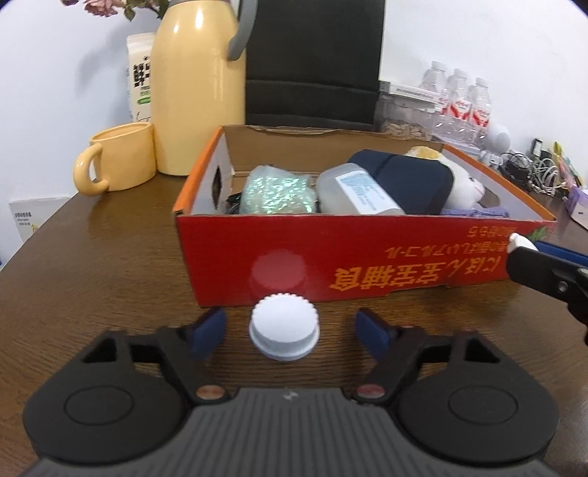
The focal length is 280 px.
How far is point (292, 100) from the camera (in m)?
0.43
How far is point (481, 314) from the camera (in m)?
0.17
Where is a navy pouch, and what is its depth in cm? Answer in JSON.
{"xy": [404, 176], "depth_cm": 21.7}
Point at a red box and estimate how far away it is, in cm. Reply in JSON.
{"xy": [368, 257], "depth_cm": 16.0}
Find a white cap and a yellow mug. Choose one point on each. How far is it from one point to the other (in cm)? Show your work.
White cap: at (284, 330), depth: about 14.5 cm
Yellow mug: at (118, 161), depth: about 29.6 cm
Offset across the image: about 27.3 cm
Depth offset = 29.6 - 14.5 = 15.1 cm
Total distance = sqrt(offset across the image^2 + depth offset^2) = sqrt(27.3^2 + 15.1^2) = 31.2 cm
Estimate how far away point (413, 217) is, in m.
0.14
